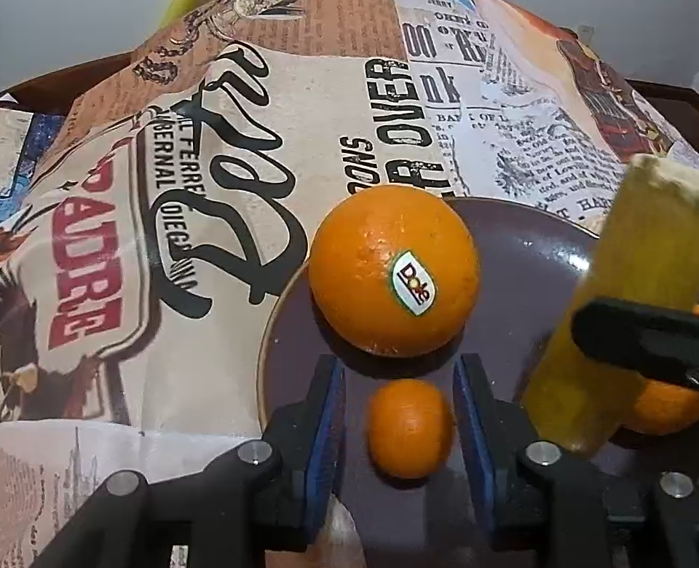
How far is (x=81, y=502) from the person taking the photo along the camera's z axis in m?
0.13

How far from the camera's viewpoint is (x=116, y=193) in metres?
0.23

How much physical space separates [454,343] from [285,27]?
1.129 ft

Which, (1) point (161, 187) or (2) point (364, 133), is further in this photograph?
(2) point (364, 133)

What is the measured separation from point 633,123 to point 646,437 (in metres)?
0.33

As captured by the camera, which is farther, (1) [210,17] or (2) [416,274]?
(1) [210,17]

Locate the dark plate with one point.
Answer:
(293, 339)

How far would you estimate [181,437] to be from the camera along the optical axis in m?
0.15

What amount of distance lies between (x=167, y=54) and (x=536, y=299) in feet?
1.44

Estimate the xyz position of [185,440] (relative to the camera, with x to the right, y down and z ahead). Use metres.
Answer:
(-0.061, 0.058, 0.150)

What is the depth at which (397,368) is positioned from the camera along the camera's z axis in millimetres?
177

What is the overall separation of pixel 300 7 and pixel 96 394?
1.306 ft

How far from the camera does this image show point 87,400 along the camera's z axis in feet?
0.49

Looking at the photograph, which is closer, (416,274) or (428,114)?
(416,274)

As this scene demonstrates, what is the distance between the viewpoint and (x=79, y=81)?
0.61m

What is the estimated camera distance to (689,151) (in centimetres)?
33.3

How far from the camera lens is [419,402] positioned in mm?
121

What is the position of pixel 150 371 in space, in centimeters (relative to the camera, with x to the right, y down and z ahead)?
(-7.8, 3.4, 16.0)
